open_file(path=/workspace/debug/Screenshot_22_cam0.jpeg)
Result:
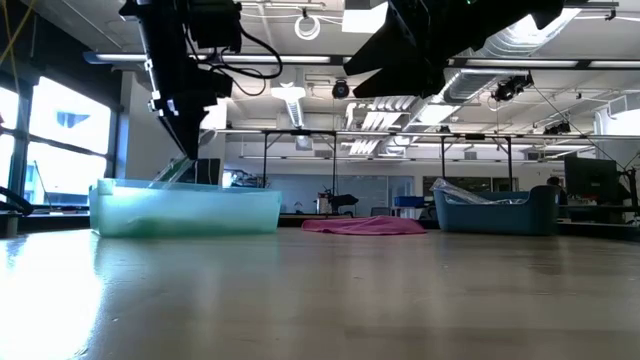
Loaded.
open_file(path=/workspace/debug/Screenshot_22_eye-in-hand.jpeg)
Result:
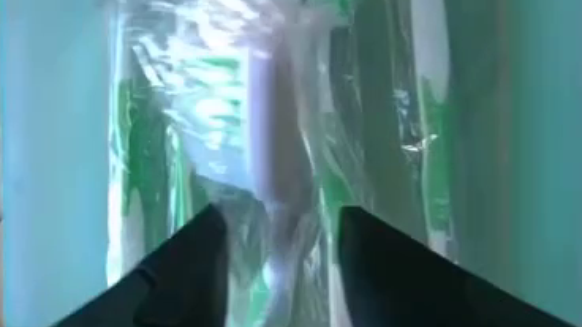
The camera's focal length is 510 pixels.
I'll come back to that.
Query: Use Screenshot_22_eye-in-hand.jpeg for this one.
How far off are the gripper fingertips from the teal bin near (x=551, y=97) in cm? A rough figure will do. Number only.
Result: 15
